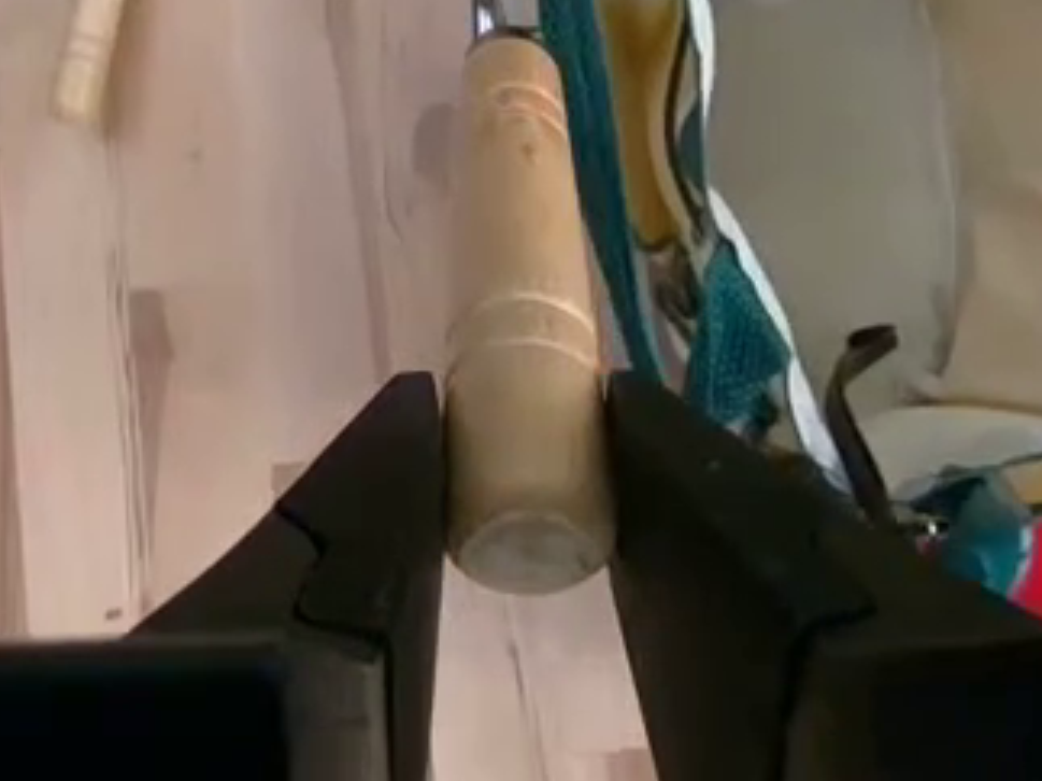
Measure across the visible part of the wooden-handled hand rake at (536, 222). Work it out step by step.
Real span: about 1.5 cm
Edges: (454, 225), (583, 221)
Apparent span = sqrt((583 - 454)^2 + (225 - 221)^2) = 129 px
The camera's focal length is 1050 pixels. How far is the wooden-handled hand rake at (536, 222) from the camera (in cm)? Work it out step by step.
Distance from the camera = focal length * real span / apparent span = 1050 * 1.5 / 129 = 12.2 cm
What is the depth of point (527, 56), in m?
0.159
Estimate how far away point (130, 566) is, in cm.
35.6
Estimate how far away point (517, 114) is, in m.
0.145
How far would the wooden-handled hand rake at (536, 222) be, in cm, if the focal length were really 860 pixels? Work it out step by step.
Distance from the camera = focal length * real span / apparent span = 860 * 1.5 / 129 = 10.0 cm
